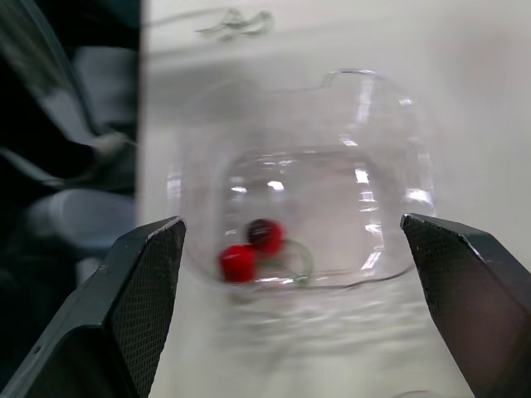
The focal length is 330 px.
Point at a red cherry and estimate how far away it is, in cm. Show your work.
Position in the image: (238, 257)
Opposite edges: (221, 264), (255, 264)
Apparent size = 255 - 221 = 34 px
Actual size ≈ 2.6 cm
Distance = focal length · actual size / apparent size = 330 · 2.6 / 34 = 25.2 cm
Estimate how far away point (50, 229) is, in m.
0.390
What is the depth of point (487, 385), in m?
0.066
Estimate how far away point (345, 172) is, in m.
0.281
